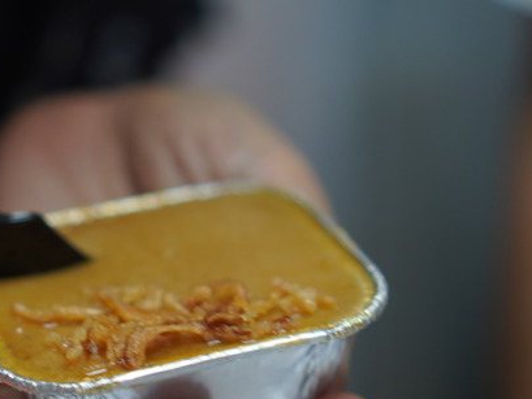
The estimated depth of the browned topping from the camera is 25.2 centimetres.
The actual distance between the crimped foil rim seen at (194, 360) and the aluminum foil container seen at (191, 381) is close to 0.7 centimetres.
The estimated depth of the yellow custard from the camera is 27.7 centimetres.
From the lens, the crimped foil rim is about 24.2 centimetres away.
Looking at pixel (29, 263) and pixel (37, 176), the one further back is pixel (37, 176).
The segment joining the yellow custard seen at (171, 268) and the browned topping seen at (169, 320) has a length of 2.7 centimetres.
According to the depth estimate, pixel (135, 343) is 24.5 centimetres from the camera.
